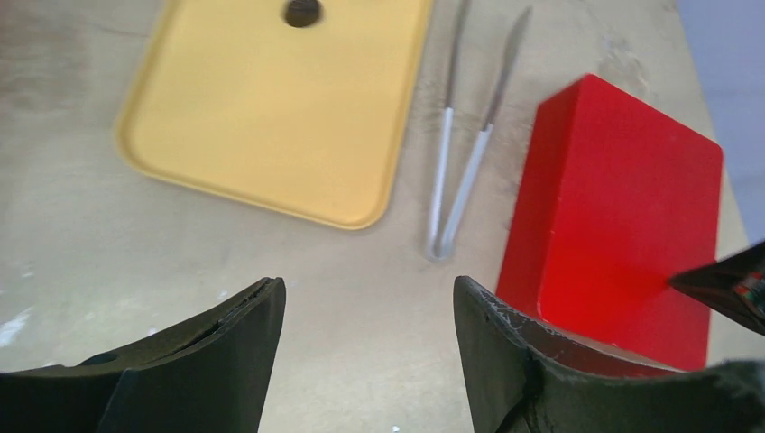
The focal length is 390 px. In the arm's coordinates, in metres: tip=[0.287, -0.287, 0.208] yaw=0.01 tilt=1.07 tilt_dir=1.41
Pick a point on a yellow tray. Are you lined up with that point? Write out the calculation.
Yellow tray: at (263, 119)
Spot straight below the gripper: (309, 296)
Gap right in the picture ≈ -0.048 m
Gap up in the picture ≈ 0.149 m
Picture right, in the arm's axes = (cos(yaw), sin(yaw)) = (cos(0.01), sin(0.01)) = (1.000, 0.010)
Picture up, in the arm's axes = (-sin(yaw), cos(yaw)) = (-0.010, 1.000)
Move = gap right * picture right + gap up * picture up = -0.048 * (1.000, 0.010) + 0.149 * (-0.010, 1.000) = (-0.049, 0.149) m
Target = tip + move = (0.287, -0.287) + (-0.049, 0.149) = (0.238, -0.138) m
Length of the move = sqrt((-0.049)^2 + 0.149^2) = 0.157 m
Lined up (within 0.02 m)? 0.157 >= 0.02, so no
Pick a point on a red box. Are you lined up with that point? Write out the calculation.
Red box: at (614, 218)
Spot straight below the gripper: (309, 296)
Gap right in the picture ≈ 0.266 m
Gap up in the picture ≈ 0.071 m
Picture right, in the arm's axes = (cos(yaw), sin(yaw)) = (cos(0.01), sin(0.01)) = (1.000, 0.010)
Picture up, in the arm's axes = (-sin(yaw), cos(yaw)) = (-0.010, 1.000)
Move = gap right * picture right + gap up * picture up = 0.266 * (1.000, 0.010) + 0.071 * (-0.010, 1.000) = (0.265, 0.074) m
Target = tip + move = (0.287, -0.287) + (0.265, 0.074) = (0.552, -0.213) m
Length of the move = sqrt(0.265^2 + 0.074^2) = 0.275 m
Lined up (within 0.02 m)? 0.275 >= 0.02, so no
